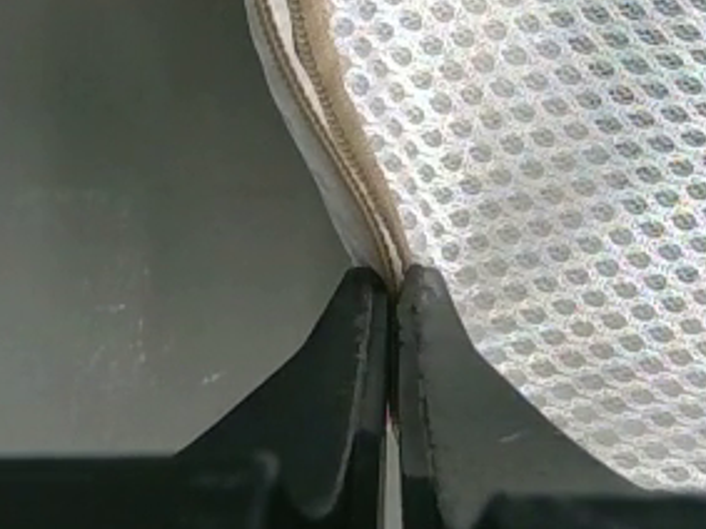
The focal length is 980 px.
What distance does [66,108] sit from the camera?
0.172 m

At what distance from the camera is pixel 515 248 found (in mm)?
151

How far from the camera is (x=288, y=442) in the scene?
0.277 ft

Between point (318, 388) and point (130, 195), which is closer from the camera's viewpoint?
point (318, 388)

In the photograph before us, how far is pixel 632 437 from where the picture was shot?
16.3 cm

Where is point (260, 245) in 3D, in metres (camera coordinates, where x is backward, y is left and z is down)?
(-0.205, 0.019, -0.004)

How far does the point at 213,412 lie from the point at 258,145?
2.34 inches

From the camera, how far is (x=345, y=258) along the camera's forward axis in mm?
219

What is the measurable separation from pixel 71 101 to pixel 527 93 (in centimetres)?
8.1

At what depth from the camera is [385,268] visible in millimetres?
139

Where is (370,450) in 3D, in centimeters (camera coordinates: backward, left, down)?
(-8.7, -0.2, 1.6)

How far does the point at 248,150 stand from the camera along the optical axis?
0.638 ft

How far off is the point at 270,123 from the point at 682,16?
8.7 cm

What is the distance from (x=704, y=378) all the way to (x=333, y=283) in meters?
0.087

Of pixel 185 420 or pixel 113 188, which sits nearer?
pixel 113 188

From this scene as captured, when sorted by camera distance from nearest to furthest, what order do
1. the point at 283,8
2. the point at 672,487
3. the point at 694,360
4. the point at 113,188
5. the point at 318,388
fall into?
the point at 672,487, the point at 318,388, the point at 283,8, the point at 694,360, the point at 113,188

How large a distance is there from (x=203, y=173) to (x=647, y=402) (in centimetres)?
9.3

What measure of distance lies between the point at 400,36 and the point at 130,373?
0.098m

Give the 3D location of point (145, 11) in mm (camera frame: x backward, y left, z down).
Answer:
(-173, 37, -45)

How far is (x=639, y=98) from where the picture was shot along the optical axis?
0.143m

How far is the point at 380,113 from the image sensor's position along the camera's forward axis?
13.8cm

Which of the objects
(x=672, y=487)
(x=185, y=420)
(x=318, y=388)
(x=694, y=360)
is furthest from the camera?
(x=185, y=420)
